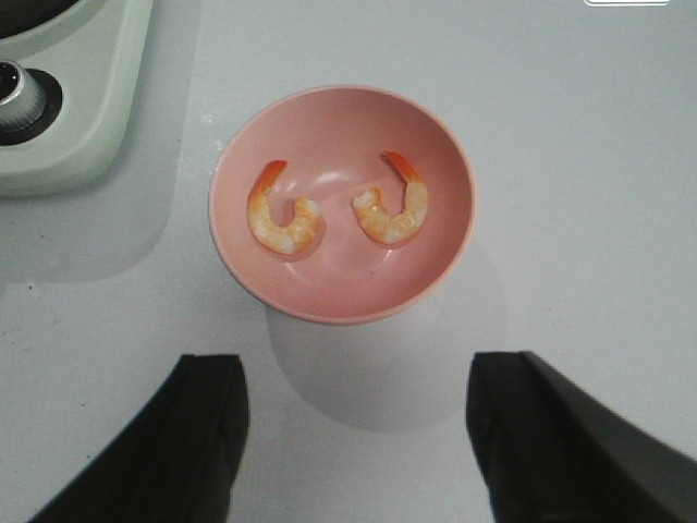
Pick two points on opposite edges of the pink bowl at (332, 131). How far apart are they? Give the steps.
True size ≈ 13.4 cm
Opposite edges: (209, 205), (474, 205)
Size in pixels = 474 - 209 = 265 px
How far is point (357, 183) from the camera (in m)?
0.329
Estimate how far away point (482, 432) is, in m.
0.103
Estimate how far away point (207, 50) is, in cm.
38.9
